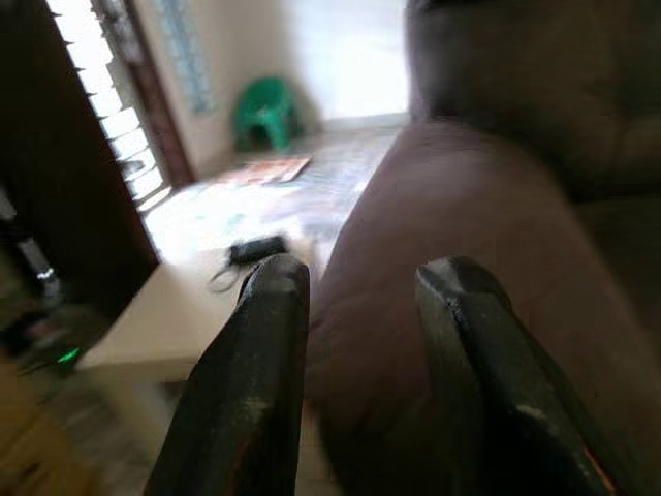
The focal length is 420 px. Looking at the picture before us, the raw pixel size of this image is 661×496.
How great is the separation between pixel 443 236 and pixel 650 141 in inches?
25.92

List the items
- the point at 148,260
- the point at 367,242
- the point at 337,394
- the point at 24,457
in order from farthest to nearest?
the point at 148,260, the point at 24,457, the point at 367,242, the point at 337,394

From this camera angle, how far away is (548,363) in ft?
0.20

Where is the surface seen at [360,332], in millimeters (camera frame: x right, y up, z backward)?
(21, -59, -278)

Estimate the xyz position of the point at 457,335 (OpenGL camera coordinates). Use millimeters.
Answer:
(21, -15, -69)

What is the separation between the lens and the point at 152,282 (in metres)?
0.85

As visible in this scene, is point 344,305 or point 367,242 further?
point 367,242

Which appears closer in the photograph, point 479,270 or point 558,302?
point 479,270

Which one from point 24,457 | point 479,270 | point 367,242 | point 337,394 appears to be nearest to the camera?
point 479,270

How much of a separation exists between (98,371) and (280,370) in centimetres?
77.0

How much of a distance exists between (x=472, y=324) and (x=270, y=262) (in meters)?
0.04

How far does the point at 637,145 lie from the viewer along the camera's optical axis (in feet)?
2.49

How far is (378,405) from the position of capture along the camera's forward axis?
254 millimetres

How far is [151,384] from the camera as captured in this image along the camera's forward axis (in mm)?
743

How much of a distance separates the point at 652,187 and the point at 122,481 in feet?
3.94

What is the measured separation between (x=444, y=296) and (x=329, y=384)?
0.21 metres

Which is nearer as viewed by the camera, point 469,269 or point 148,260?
point 469,269

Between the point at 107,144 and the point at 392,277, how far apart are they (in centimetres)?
73.0

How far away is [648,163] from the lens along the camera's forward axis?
0.76m

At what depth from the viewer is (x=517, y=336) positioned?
6.5 centimetres

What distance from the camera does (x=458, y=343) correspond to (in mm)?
69

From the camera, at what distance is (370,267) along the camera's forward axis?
1.096ft

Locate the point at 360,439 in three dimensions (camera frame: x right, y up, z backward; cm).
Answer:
(2.0, -12.5, -26.4)
